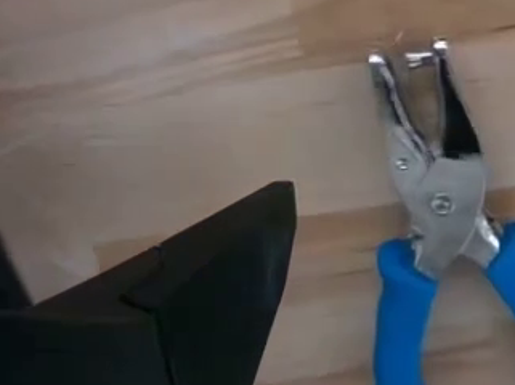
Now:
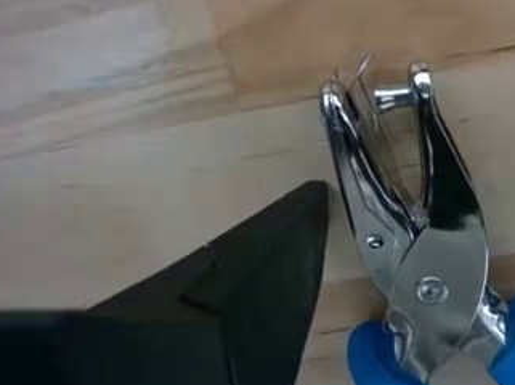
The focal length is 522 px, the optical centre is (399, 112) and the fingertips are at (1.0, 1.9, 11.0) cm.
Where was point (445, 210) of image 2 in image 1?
[458, 143]
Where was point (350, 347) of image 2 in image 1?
[379, 259]
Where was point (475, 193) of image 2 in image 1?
[477, 135]
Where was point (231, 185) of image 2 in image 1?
[298, 126]
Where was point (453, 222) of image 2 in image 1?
[460, 155]
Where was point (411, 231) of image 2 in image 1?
[428, 160]
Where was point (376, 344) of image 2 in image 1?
[400, 249]
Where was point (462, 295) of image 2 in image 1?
[466, 209]
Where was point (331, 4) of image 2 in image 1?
out of view
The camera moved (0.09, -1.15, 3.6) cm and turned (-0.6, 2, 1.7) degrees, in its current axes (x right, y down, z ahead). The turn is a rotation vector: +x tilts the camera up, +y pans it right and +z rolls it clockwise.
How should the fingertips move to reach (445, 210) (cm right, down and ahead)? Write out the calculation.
Match in image 1: (458, 143)
Lens distortion: small
Corrected for the turn = (458, 143) rotated by (0.6, -2, -1.7) degrees = (440, 136)
Disparity in y = 136 - 210 = -74 px
Pixels from centre = 136 - 112 = 24 px
Depth = (focal length * move down - pixels from centre * move ahead) / disparity = (522 * (-1.15) - 24 * 3.6) / (-74) = (-600.3 - 86.4) / (-74) = -686.7 / (-74) = 9.3 cm
Right of the camera = (x - centre x) * depth / focal length = (445 - 399) * 9.3 / 522 = 0.8 cm
Down from the camera = (y - centre y) * depth / focal length = (210 - 112) * 9.3 / 522 = 1.7 cm
Offset = (right, down, depth) - fingertips = (0.8, 1.7, 9.3) - (1.0, 1.9, 11.0) = (-0.2, -0.2, -1.7) cm
Would closing now pinch that exact spot? yes
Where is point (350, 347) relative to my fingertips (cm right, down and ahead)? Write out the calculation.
Match in image 1: (379, 259)
Lens distortion: small
Corrected for the turn = (379, 259) rotated by (0.6, -2, -1.7) degrees = (365, 254)
Disparity in y = 254 - 347 = -93 px
Pixels from centre = 254 - 112 = 142 px
Depth = (focal length * move down - pixels from centre * move ahead) / disparity = (522 * (-1.15) - 142 * 3.6) / (-93) = (-600.3 - 511.2) / (-93) = -1111.5 / (-93) = 12.0 cm
Right of the camera = (x - centre x) * depth / focal length = (350 - 399) * 12.0 / 522 = -1.1 cm
Down from the camera = (y - centre y) * depth / focal length = (347 - 112) * 12.0 / 522 = 5.4 cm
Offset = (right, down, depth) - fingertips = (-1.1, 5.4, 12.0) - (1.0, 1.9, 11.0) = (-2.1, 3.5, 1.0) cm
Would closing now pinch that exact spot? no
